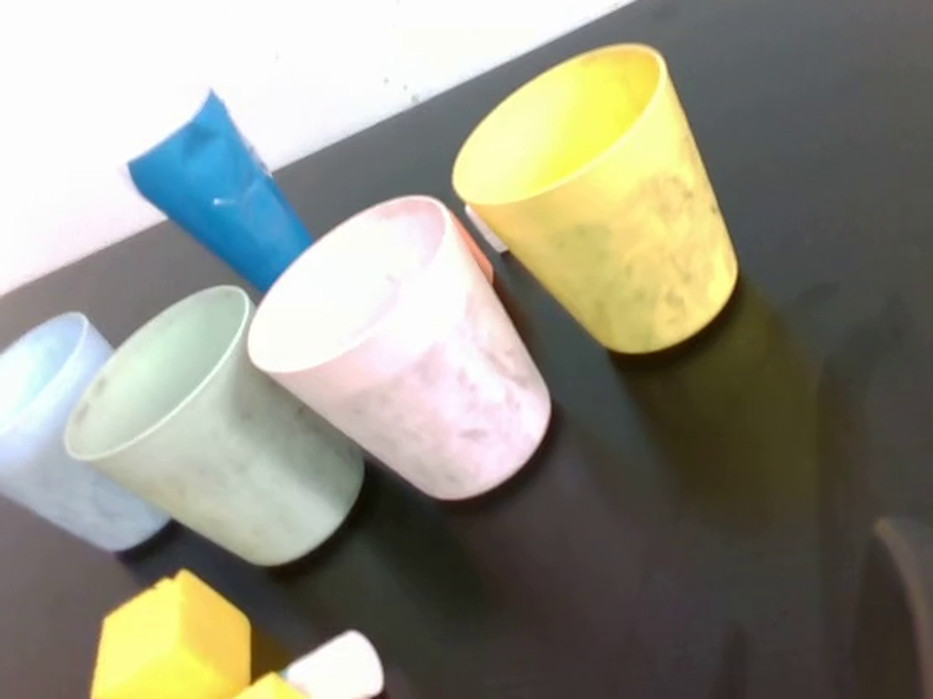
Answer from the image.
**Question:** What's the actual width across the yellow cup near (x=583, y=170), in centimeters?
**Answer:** 6.4 centimeters.

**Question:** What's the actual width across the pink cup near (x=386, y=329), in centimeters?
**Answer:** 6.4 centimeters.

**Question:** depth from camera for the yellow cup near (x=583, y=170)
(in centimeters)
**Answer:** 28.0 centimeters.

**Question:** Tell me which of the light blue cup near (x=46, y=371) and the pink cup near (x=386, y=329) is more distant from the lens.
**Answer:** The light blue cup.

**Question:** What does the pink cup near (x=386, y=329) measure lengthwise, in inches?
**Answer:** 4.0 inches.

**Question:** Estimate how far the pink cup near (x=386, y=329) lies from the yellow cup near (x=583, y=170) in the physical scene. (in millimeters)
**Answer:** 70 millimeters.

